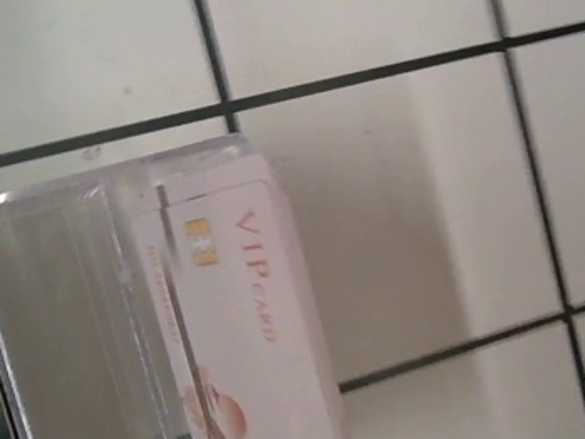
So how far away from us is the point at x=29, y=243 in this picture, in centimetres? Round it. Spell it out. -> Twenty-one centimetres.
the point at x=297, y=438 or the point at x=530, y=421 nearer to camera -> The point at x=297, y=438.
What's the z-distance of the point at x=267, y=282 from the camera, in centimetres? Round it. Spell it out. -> Sixteen centimetres.
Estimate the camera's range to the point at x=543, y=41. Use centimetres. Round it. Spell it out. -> Twenty-three centimetres.
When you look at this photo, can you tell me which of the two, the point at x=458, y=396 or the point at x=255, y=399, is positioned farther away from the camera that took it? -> The point at x=458, y=396.
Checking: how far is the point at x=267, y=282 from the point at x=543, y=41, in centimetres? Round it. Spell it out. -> Fifteen centimetres.
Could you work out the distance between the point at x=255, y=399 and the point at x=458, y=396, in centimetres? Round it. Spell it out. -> Ten centimetres.
